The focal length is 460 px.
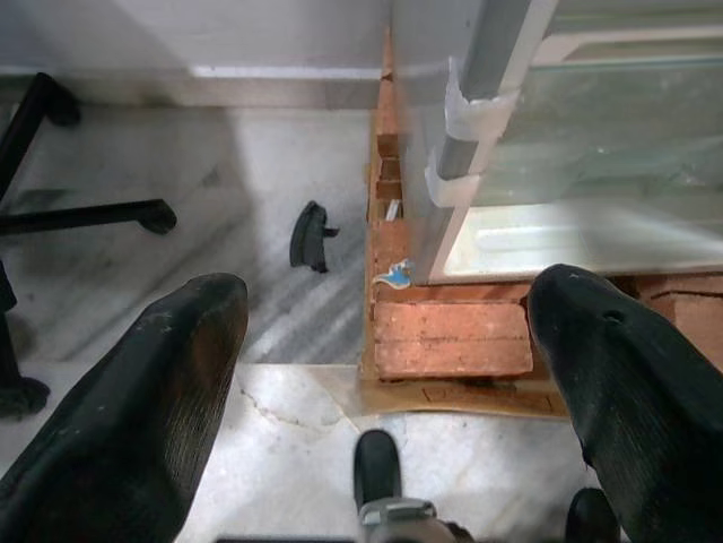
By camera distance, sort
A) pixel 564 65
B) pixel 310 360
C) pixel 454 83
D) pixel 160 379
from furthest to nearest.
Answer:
pixel 310 360 > pixel 564 65 > pixel 454 83 > pixel 160 379

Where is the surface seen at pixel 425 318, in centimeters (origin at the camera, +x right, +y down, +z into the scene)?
(8.0, 6.2, 59.6)

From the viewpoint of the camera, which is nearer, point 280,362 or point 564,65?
point 564,65

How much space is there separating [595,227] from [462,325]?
19.6cm

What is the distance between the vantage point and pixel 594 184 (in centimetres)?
49.7

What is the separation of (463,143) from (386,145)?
1.320 feet

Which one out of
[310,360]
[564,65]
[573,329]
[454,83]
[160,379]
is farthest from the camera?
[310,360]

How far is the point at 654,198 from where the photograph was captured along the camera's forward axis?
0.52 m

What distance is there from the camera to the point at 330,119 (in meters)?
0.85

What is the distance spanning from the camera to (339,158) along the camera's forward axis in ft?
2.71

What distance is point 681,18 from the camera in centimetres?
28.8

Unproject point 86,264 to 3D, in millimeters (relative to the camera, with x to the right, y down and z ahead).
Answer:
(-484, -11, 797)

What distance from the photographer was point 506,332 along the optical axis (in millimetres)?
588

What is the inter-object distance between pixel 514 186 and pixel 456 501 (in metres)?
0.45

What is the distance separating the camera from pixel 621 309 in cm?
7.3

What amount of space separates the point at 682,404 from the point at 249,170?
83.3 cm

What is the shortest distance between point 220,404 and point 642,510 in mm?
72

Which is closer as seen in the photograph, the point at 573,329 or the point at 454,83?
the point at 573,329

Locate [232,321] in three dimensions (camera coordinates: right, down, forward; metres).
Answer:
(-0.026, 0.010, 0.092)

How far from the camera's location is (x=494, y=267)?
498 millimetres

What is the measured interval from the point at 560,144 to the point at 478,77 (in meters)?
0.24

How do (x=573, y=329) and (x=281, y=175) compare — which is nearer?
(x=573, y=329)

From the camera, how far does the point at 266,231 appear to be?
0.79 m
